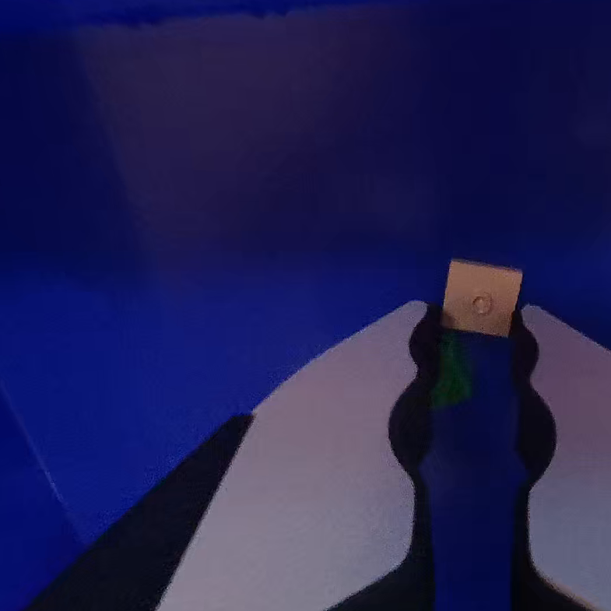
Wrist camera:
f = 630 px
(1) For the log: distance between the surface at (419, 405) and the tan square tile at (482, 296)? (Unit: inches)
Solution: The distance from the surface at (419, 405) to the tan square tile at (482, 296) is 1.6 inches.
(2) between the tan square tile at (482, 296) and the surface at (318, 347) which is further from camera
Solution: Seen from the camera, of the tan square tile at (482, 296) and the surface at (318, 347) the further one is the surface at (318, 347).
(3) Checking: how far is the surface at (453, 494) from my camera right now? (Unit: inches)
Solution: From the viewpoint of this photo, the surface at (453, 494) is 6.4 inches away.
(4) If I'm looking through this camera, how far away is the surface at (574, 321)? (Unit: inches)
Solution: Seen from the camera, the surface at (574, 321) lies at a depth of 5.3 inches.
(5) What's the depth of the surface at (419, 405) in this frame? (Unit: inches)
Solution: The z-distance from the camera to the surface at (419, 405) is 4.0 inches.
